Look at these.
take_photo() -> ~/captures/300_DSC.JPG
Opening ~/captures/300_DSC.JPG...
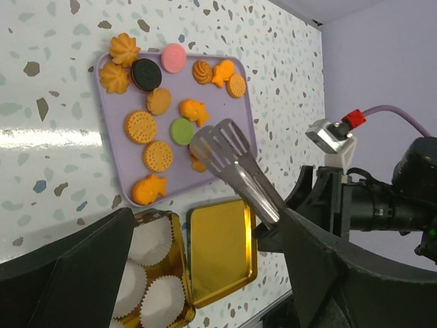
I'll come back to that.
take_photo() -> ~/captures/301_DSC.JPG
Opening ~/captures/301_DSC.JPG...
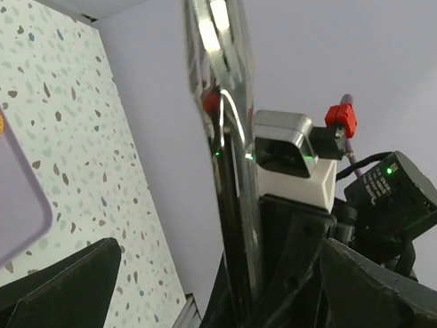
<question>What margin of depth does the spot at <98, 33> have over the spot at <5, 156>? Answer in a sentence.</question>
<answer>It's 37.1 centimeters farther away.</answer>
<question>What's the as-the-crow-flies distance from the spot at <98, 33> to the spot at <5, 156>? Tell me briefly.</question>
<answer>Just about 47.5 centimeters.</answer>
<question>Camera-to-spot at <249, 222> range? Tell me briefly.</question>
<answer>Maybe 17.5 centimeters.</answer>
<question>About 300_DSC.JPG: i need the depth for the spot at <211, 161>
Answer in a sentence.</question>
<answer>It's roughly 33.7 centimeters from the lens.</answer>
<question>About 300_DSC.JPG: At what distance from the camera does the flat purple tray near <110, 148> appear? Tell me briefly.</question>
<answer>Maybe 37.7 centimeters.</answer>
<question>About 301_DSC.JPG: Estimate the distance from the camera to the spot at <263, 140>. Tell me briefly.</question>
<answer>Somewhere near 20.9 centimeters.</answer>
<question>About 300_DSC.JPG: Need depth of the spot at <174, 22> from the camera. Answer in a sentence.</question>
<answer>I'd estimate 46.0 centimeters.</answer>
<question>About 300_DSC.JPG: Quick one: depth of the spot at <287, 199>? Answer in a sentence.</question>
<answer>It's 37.3 centimeters away.</answer>
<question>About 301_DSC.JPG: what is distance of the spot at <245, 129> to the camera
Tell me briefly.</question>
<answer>15.6 centimeters from the camera.</answer>
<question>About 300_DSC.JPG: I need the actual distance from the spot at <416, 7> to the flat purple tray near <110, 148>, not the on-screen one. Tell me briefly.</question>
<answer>Approximately 81.4 centimeters.</answer>
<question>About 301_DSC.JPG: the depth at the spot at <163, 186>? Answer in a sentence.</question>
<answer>The spot at <163, 186> sits about 90.2 centimeters away.</answer>
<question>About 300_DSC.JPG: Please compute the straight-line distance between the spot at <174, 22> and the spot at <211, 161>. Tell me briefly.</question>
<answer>Somewhere around 27.0 centimeters.</answer>
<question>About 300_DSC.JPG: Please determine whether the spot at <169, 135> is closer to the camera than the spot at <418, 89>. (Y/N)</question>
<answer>Y.</answer>
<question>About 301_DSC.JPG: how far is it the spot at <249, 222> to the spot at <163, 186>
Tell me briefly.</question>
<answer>Approximately 74.5 centimeters.</answer>
